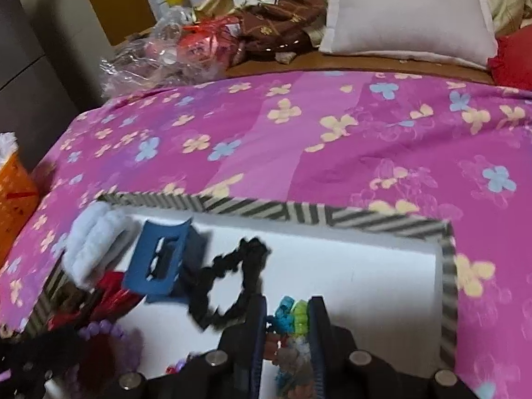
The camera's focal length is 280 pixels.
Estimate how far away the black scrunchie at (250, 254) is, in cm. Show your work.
Actual size ~ 7.5 cm
Opposite edges: (201, 327), (255, 237)
Size in pixels = sqrt((255 - 201)**2 + (327 - 237)**2) = 105 px
Distance = focal length * actual size / size in pixels = 280 * 7.5 / 105 = 20.0 cm
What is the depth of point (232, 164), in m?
0.293
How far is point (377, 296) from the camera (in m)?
0.169
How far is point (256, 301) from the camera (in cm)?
11.6
